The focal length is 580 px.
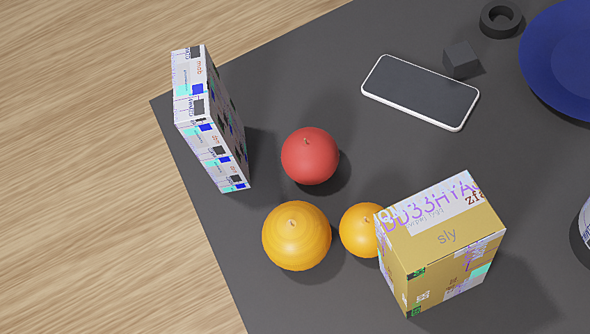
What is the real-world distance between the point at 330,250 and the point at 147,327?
3.007ft

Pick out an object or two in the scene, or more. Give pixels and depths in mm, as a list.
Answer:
- box (437, 243): 488 mm
- phone (420, 92): 746 mm

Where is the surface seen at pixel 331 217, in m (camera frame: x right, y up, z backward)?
(0.044, -0.061, -0.698)

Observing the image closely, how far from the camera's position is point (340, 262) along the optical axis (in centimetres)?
67.1

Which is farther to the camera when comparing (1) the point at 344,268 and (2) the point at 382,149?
(2) the point at 382,149

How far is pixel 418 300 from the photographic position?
1.885 ft

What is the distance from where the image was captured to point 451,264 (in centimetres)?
50.7

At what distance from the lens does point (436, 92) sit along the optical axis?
74.2 cm

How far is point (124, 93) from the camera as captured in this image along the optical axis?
1788 millimetres

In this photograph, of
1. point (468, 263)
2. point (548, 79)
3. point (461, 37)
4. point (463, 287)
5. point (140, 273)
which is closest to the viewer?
point (468, 263)

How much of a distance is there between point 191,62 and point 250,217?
20.9 centimetres

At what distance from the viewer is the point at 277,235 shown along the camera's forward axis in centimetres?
62.5

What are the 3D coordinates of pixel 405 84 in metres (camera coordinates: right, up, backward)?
(0.144, 0.108, -0.755)

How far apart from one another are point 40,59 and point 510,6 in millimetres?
1613

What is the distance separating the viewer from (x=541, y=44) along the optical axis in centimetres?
74.5

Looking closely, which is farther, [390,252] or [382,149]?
[382,149]

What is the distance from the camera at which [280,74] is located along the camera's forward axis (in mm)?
806

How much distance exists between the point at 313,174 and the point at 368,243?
0.107 metres
